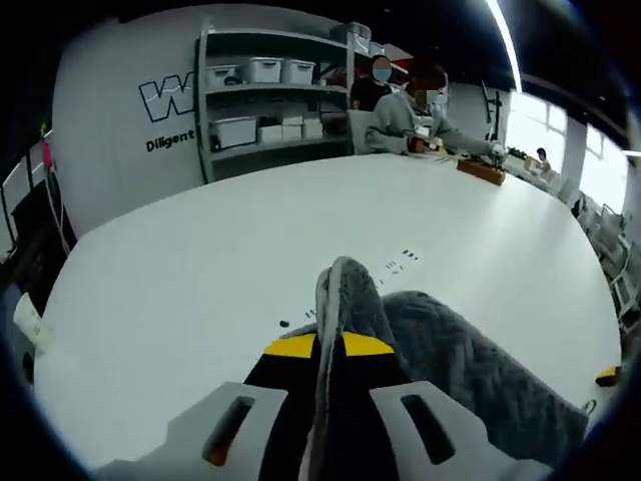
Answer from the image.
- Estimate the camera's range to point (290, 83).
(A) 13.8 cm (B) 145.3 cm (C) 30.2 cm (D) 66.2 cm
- (B) 145.3 cm
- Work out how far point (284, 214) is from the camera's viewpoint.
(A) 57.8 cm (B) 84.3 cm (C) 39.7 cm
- (C) 39.7 cm
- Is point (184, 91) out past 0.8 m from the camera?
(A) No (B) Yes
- (B) Yes
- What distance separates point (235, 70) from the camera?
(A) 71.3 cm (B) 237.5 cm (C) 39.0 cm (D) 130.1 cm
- (D) 130.1 cm
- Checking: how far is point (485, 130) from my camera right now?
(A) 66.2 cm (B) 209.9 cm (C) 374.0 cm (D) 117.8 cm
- (C) 374.0 cm
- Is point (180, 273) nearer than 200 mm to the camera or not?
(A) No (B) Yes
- (A) No
